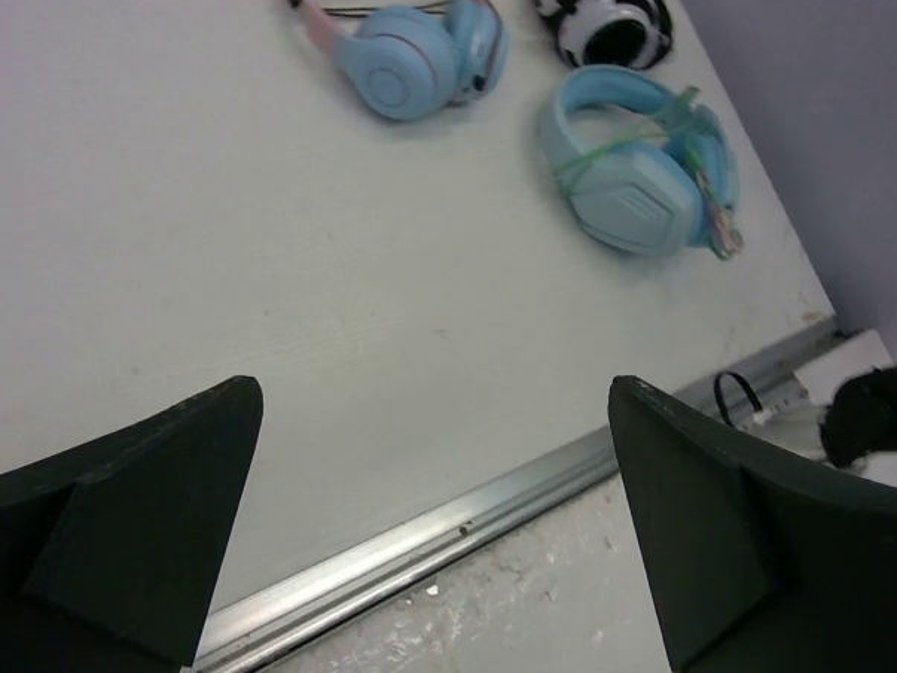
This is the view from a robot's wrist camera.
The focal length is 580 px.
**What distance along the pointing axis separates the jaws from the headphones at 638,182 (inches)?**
about 12.1 inches

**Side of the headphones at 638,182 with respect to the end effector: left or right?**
right

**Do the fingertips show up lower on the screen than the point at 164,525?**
no

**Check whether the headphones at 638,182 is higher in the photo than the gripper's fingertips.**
yes

